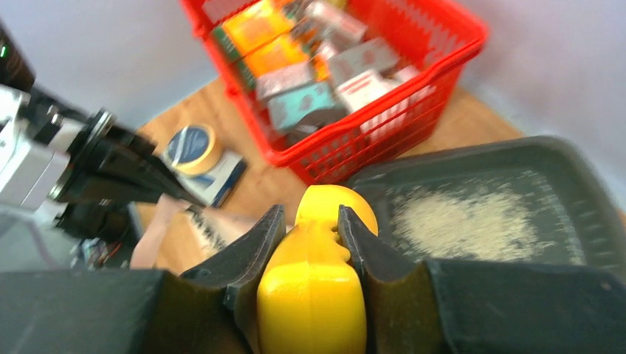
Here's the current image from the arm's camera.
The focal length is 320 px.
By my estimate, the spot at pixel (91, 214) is 560 millimetres from the camera.
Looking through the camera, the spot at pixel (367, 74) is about 522 millimetres away.
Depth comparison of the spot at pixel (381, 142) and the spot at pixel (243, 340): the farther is the spot at pixel (381, 142).
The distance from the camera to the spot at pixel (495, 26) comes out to 528 millimetres.
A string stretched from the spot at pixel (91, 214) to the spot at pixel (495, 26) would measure 773 millimetres.
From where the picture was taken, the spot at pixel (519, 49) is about 515 millimetres away.
